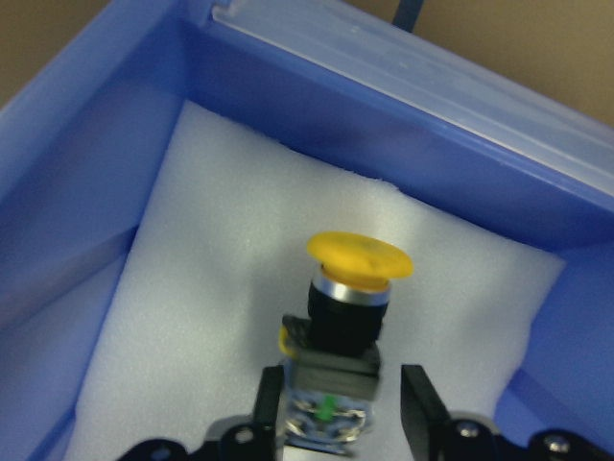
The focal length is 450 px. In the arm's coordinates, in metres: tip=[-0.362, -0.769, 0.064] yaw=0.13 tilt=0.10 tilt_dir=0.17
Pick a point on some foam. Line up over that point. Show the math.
Foam: at (218, 264)
Spot straight below the gripper: (341, 391)
Error right in the picture ≈ -0.045 m
Error up in the picture ≈ 0.042 m
Picture right, in the arm's axes = (cos(yaw), sin(yaw)) = (cos(0.13), sin(0.13)) = (0.992, 0.130)
Picture up, in the arm's axes = (-sin(yaw), cos(yaw)) = (-0.130, 0.992)
Move = error right × picture right + error up × picture up = -0.045 × (0.992, 0.130) + 0.042 × (-0.130, 0.992) = (-0.050, 0.036) m
Goal = tip + move = (-0.362, -0.769) + (-0.050, 0.036) = (-0.412, -0.733) m
Distance to move = √((-0.050)² + 0.036²) = 0.062 m
Lined up already (within 0.02 m)? 0.062 ≥ 0.02, so no
